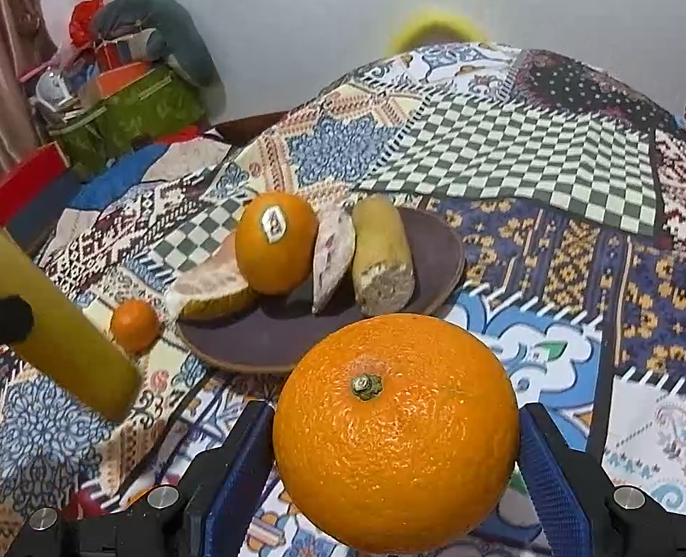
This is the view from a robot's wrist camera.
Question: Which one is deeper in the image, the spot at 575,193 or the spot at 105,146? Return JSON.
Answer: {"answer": "spot at 105,146"}

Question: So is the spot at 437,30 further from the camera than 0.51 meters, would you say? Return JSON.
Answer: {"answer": true}

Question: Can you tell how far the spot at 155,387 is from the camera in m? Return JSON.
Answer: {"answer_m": 0.260}

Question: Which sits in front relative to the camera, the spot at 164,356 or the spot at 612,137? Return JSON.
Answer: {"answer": "spot at 164,356"}

